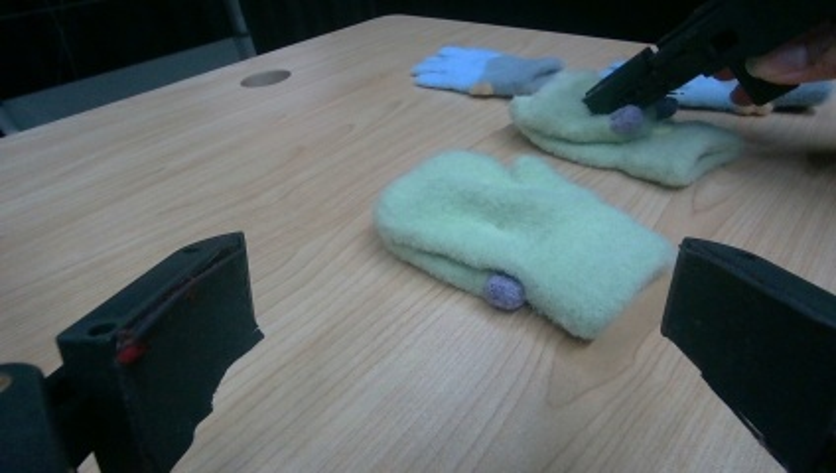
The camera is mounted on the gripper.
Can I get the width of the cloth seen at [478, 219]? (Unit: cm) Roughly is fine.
roughly 11 cm

